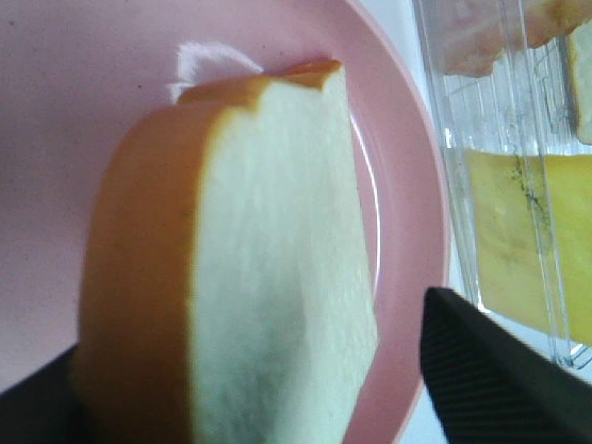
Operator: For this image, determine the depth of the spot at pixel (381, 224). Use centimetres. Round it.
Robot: 21 centimetres
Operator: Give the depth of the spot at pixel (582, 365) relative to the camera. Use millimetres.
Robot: 226 millimetres
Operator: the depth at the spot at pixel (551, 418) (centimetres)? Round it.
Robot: 7 centimetres
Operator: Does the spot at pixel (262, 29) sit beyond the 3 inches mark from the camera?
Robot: yes
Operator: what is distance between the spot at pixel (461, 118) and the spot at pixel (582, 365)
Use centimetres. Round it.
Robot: 11 centimetres
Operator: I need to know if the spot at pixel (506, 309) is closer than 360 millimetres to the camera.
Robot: yes
